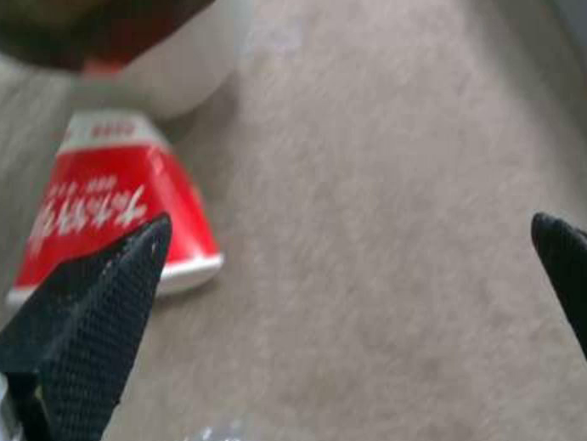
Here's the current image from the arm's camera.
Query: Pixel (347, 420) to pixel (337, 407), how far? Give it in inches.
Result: Looks like 0.4 in.
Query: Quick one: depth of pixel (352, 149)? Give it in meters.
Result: Maybe 0.460 m.
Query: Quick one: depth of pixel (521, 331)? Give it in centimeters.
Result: 36.6 cm from the camera.
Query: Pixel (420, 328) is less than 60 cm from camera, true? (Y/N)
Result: Y
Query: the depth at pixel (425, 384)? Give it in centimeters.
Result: It's about 34.8 cm away.
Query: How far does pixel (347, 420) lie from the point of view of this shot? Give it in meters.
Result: Roughly 0.332 m from the viewpoint.
